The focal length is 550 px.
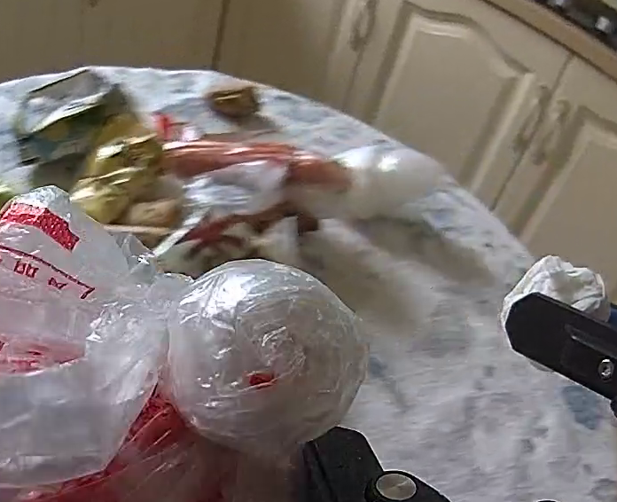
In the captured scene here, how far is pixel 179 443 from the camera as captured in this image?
88mm

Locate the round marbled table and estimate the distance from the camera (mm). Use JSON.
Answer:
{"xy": [468, 417], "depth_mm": 294}

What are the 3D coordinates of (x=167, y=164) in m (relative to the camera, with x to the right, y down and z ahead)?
(-0.074, -0.046, 0.287)

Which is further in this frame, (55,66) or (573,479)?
(55,66)

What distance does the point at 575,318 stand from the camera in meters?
0.165

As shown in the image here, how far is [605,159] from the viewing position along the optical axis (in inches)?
34.77

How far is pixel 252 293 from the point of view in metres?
0.088

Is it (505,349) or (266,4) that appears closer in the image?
(505,349)

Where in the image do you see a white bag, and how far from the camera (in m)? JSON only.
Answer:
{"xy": [388, 177], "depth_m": 0.344}

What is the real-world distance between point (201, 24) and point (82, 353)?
1288 mm

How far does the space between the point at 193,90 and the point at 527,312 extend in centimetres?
34.9

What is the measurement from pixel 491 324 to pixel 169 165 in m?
0.228

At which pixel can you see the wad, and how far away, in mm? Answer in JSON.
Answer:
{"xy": [561, 284], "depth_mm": 191}

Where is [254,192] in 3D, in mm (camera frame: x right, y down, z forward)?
(-28, -30, 293)

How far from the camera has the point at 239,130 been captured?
0.416 meters

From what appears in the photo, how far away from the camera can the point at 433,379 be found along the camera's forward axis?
305 millimetres

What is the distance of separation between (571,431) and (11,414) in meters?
0.328

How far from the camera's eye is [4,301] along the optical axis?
0.086 metres

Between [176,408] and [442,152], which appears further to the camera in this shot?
[442,152]

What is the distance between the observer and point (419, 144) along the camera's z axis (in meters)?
1.117
